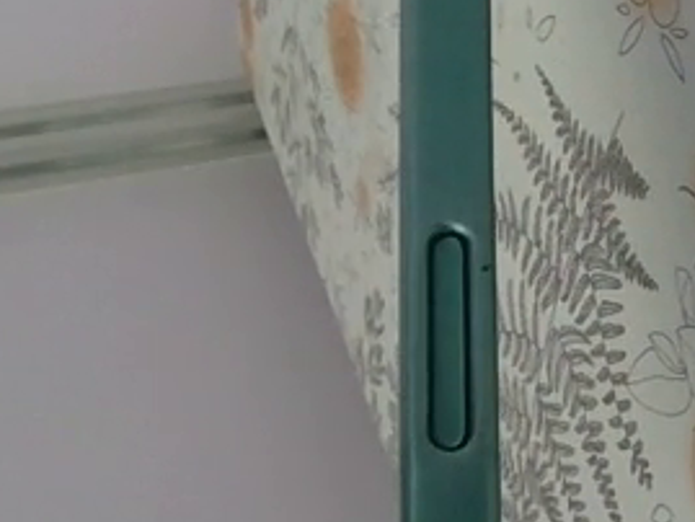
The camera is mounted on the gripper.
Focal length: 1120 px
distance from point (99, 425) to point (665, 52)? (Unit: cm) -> 35.7 cm.
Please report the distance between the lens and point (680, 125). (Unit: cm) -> 19.5 cm.
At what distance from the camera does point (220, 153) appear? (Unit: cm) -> 59.9 cm.
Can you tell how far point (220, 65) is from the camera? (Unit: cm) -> 59.7 cm.
